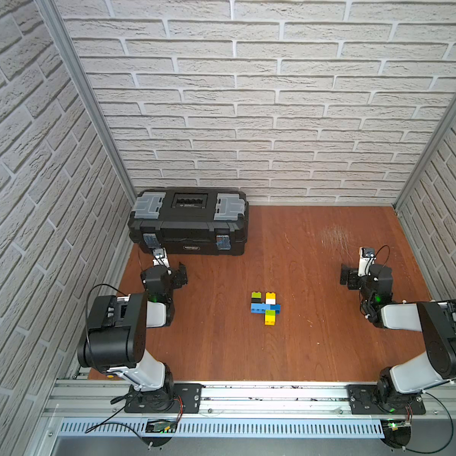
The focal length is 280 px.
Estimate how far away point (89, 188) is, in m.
0.92
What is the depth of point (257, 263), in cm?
104.4
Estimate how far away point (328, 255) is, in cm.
106.7
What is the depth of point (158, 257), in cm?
81.0
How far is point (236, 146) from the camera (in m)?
1.05
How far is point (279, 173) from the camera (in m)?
1.15
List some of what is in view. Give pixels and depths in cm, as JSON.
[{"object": "black grey toolbox", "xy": [162, 221], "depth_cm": 92.1}]
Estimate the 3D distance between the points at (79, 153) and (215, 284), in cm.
60.8
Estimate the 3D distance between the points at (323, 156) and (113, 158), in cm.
81.2
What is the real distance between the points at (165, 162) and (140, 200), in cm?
21.1
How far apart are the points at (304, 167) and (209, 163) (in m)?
0.39
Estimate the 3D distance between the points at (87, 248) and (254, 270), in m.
0.57
